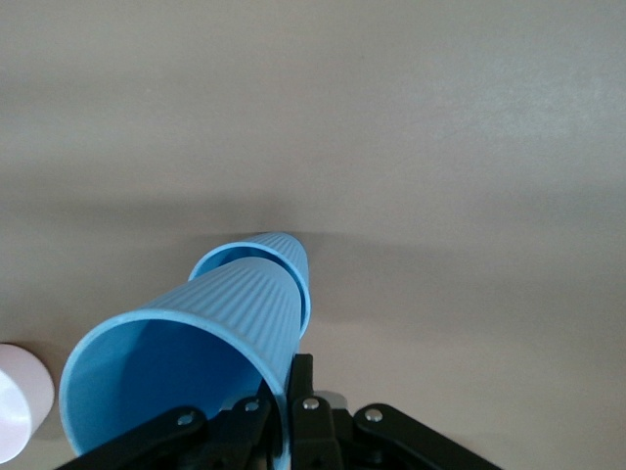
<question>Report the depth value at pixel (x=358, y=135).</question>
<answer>The camera is 31.9 centimetres from pixel (x=358, y=135).</answer>
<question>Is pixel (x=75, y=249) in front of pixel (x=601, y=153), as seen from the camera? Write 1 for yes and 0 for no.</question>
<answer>0</answer>
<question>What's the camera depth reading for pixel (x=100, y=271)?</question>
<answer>Around 37.0 centimetres.</answer>
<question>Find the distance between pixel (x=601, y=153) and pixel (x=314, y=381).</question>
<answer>That's roughly 32.1 centimetres.</answer>
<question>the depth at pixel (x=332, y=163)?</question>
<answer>Somewhere near 32.6 centimetres.</answer>
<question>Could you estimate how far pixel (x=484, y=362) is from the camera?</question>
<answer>Pixel (x=484, y=362) sits about 35.4 centimetres away.</answer>
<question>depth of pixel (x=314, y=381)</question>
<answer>I'd estimate 37.2 centimetres.</answer>
